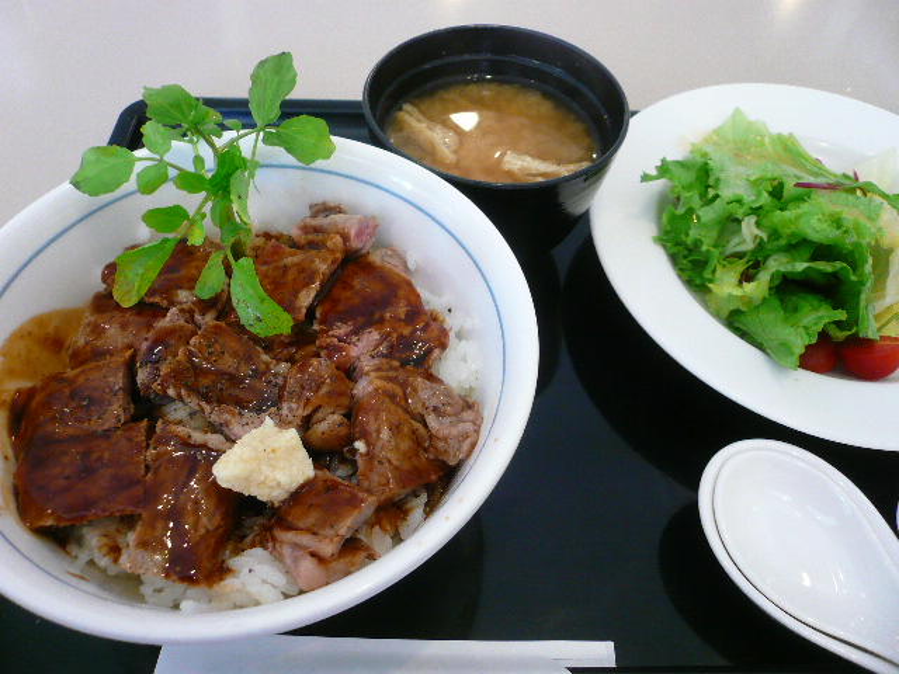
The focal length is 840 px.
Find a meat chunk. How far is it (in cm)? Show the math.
Location: (181, 513)
Endpoints: (180, 580), (183, 430)
Size in the image = √((183 − 180)² + (580 − 430)²) = 150 px
Actual size ≈ 4.3 cm
Distance from the camera = focal length × actual size ÷ size in the image = 840 × 4.3 ÷ 150 = 24.1 cm
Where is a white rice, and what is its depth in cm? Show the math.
Location: (260, 562)
Endpoints: (145, 598), (479, 374)
Size in the image = √((479 − 145)² + (598 − 374)²) = 402 px
Actual size ≈ 11.8 cm
Distance from the camera = focal length × actual size ÷ size in the image = 840 × 11.8 ÷ 402 = 24.7 cm
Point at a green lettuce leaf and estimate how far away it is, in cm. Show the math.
Location: (771, 239)
Endpoints: (690, 152), (864, 334)
Size in the image = √((864 − 690)² + (334 − 152)²) = 252 px
Actual size ≈ 11.0 cm
Distance from the camera = focal length × actual size ÷ size in the image = 840 × 11.0 ÷ 252 = 36.7 cm
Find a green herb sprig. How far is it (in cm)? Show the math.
Location: (210, 184)
Endpoints: (131, 305), (274, 55)
Size in the image = √((274 − 131)² + (305 − 55)²) = 288 px
Actual size ≈ 9.2 cm
Distance from the camera = focal length × actual size ÷ size in the image = 840 × 9.2 ÷ 288 = 26.8 cm
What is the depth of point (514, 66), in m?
0.376
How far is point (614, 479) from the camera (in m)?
0.306
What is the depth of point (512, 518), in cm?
29.4
